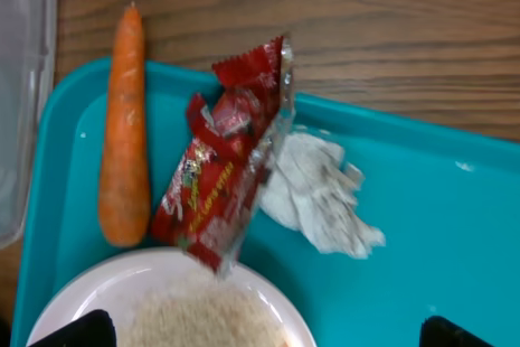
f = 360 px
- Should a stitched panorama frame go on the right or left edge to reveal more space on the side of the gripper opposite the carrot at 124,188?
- Right.
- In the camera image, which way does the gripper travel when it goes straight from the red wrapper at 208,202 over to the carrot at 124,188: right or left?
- Left.
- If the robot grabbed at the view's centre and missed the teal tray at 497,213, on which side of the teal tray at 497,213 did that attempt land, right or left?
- Left.
